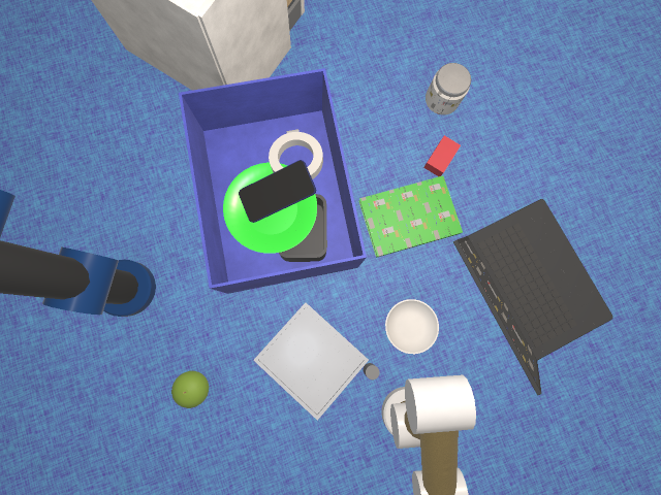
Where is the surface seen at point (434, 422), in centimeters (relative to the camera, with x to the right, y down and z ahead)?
(15.2, 25.7, 62.1)

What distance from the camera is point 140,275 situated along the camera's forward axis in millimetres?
918

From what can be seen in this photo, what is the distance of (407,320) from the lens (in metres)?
0.952

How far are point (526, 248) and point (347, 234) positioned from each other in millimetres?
415

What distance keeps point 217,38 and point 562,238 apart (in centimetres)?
85.5

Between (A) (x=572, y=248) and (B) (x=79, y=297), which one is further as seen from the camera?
(A) (x=572, y=248)

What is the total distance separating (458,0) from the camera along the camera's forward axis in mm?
1097

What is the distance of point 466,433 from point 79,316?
88.8 cm

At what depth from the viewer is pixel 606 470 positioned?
91.7 centimetres

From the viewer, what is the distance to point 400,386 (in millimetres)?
932

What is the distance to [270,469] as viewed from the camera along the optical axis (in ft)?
2.934

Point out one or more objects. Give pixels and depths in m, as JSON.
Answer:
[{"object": "laptop", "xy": [533, 284], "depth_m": 0.966}, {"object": "book", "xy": [410, 216], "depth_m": 0.976}, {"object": "tray", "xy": [311, 361], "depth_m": 0.931}, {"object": "phone", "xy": [277, 191], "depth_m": 0.875}]

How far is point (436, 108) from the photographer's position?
3.339 ft

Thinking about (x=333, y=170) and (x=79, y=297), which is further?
(x=333, y=170)

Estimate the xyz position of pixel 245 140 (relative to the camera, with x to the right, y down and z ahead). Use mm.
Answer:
(-204, -256, 1011)

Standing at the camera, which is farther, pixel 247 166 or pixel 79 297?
pixel 247 166

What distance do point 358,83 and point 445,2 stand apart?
32.4 cm

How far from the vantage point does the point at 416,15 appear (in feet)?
3.562
